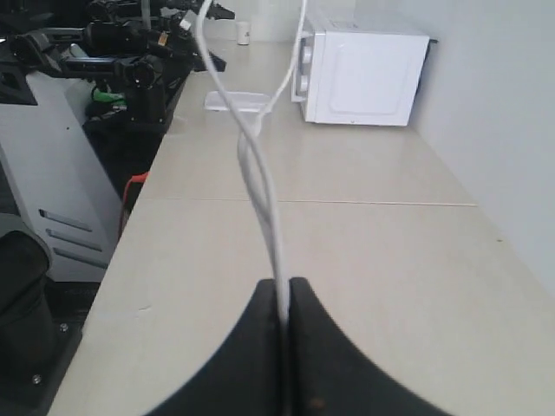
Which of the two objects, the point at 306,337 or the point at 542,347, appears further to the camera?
the point at 542,347

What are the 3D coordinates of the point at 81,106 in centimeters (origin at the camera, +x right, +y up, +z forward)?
(-59.0, 25.9, 131.2)

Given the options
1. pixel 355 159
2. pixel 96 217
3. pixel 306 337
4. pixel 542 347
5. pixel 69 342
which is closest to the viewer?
pixel 306 337

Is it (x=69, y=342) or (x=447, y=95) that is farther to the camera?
(x=447, y=95)

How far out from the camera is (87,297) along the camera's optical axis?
1.454 metres

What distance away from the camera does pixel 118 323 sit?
60.0 centimetres

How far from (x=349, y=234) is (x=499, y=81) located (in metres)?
0.443

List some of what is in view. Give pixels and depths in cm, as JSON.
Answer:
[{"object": "white microwave", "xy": [359, 74], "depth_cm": 117.9}]

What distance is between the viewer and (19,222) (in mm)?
474

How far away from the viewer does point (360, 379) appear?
0.230 feet

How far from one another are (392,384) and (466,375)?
0.588m

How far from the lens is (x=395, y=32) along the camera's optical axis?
1165mm

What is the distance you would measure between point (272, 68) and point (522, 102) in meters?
1.098

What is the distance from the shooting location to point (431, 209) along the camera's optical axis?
904 millimetres

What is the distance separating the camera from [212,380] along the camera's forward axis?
7.1cm

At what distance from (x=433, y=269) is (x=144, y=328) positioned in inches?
18.92

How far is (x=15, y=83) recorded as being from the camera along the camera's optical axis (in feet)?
3.925

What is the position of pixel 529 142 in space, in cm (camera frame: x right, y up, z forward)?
(45.6, 8.8, 77.6)
